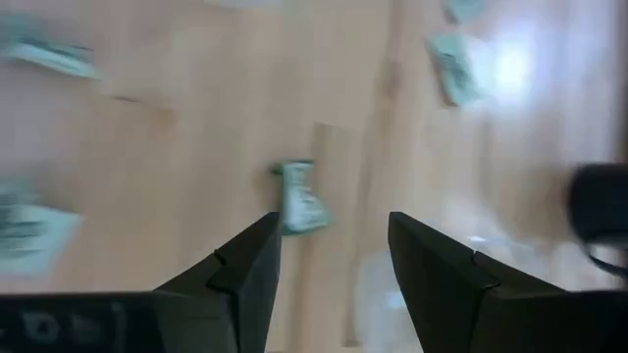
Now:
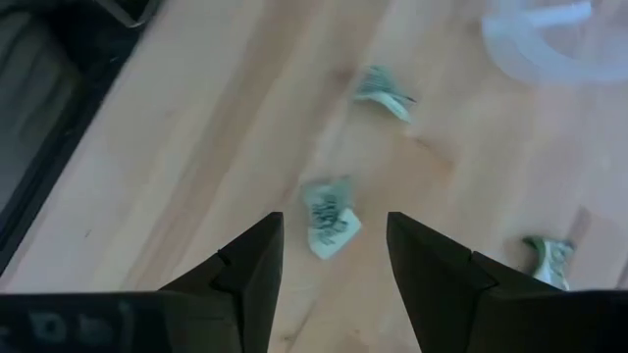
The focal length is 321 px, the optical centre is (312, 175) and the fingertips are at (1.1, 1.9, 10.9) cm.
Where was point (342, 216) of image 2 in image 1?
[16, 217]
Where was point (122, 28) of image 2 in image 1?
out of view
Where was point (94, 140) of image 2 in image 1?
out of view
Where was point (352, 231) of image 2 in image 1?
[61, 229]
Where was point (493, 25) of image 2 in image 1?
out of view
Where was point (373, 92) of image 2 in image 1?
[14, 48]
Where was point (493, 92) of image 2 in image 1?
[192, 22]
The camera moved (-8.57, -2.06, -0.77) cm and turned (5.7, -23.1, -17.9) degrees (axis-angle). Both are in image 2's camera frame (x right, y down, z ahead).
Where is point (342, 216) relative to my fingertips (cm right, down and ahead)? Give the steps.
Same point in image 1: (16, 217)
Lens distortion: small
Without the rotation = (16, 217) rotated by (-5.7, 23.1, 17.9) degrees = (193, 181)
Disparity in x = 193 - 342 = -149 px
Pixels from centre = 193 - 312 = -119 px
Depth = (focal length · move right - pixels from centre · move ahead) / disparity = (321 · (-8.57) - (-119) · (-0.77)) / (-149) = (-2750.97 - 91.63) / (-149) = -2842.6 / (-149) = 19.1 cm
Right of the camera = (x - centre x) · depth / focal length = (342 - 312) · 19.1 / 321 = 1.8 cm
Down from the camera = (y - centre y) · depth / focal length = (216 - 175) · 19.1 / 321 = 2.4 cm
From the fingertips = (right, down, depth) - fingertips = (1.8, 2.4, 19.1) - (1.1, 1.9, 10.9) = (0.7, 0.5, 8.2) cm
Between the fingers? no
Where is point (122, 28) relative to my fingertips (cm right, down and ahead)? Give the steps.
Same point in image 1: out of view, so can't triangulate
Depth by eye ≈ 21.5 cm
Right of the camera ≈ -12.9 cm
Down from the camera ≈ -10.0 cm
From the fingertips = (right, down, depth) - fingertips = (-12.9, -10.0, 21.5) - (1.1, 1.9, 10.9) = (-14.0, -11.9, 10.6) cm
Between the fingers? no
